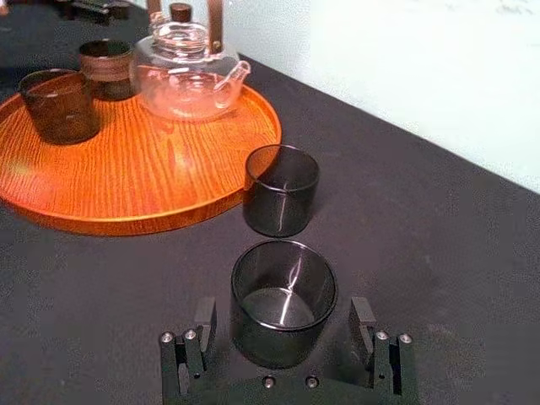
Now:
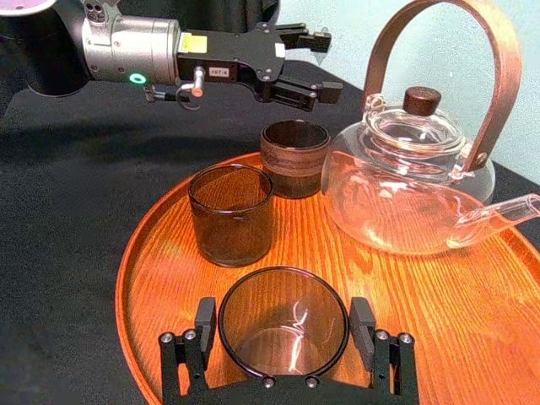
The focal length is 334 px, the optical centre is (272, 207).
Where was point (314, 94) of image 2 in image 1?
[106, 11]
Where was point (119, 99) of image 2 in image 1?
out of view
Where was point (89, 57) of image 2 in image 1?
out of view
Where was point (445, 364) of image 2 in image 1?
[213, 165]
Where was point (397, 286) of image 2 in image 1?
[189, 137]
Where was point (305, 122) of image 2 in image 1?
[110, 40]
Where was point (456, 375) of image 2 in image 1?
[218, 168]
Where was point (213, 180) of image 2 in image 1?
[40, 83]
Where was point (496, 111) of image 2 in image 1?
[213, 12]
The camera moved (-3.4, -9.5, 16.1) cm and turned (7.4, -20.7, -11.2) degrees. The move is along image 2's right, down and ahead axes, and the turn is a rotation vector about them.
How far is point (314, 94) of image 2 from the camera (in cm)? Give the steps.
Same point in image 1: (106, 11)
Lens distortion: small
With the camera's turn undone = (106, 11) rotated by (-7.4, 20.7, 11.2) degrees = (274, 65)
Disparity in x = 274 - 314 = -40 px
Pixels from centre = 274 - 272 = 2 px
Depth = (focal length × move right - pixels from centre × move ahead) / disparity = (334 × (-3.4) - 2 × 16.1) / (-40) = (-1135.6 - 32.2) / (-40) = -1167.8 / (-40) = 29.2 cm
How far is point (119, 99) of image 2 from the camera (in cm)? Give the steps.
Same point in image 1: out of view, so can't triangulate
Depth ≈ 58.1 cm
